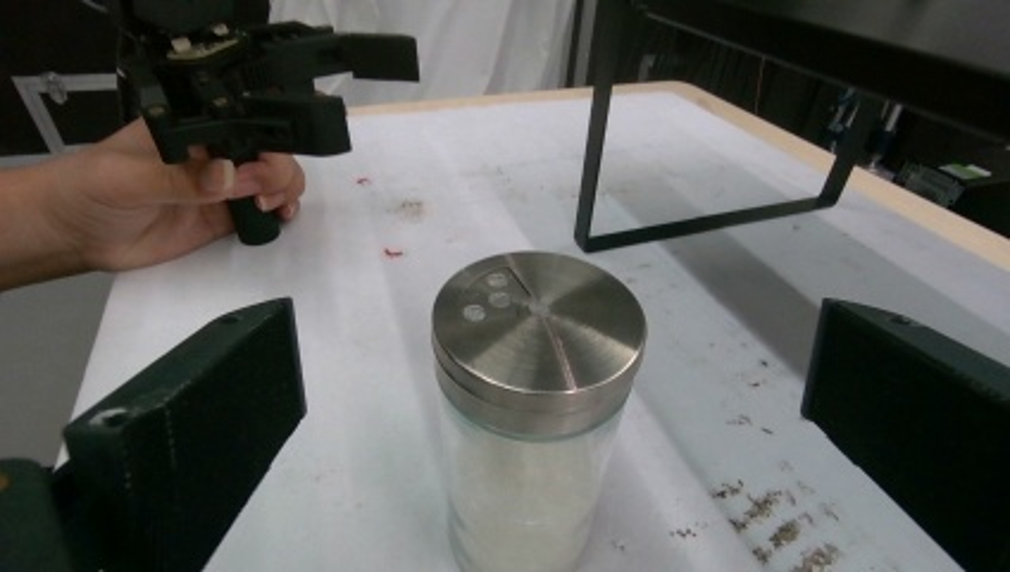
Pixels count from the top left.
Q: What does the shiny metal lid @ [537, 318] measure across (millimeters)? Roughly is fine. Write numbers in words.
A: forty-four millimetres
